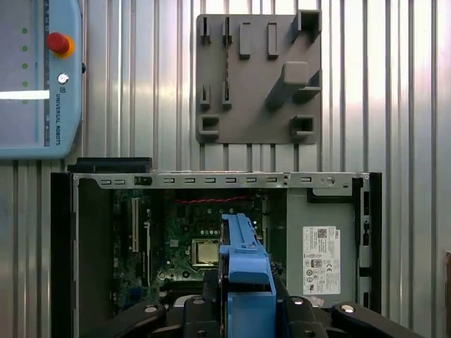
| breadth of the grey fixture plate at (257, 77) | 20.1 cm |
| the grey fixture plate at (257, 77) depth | 46.3 cm |
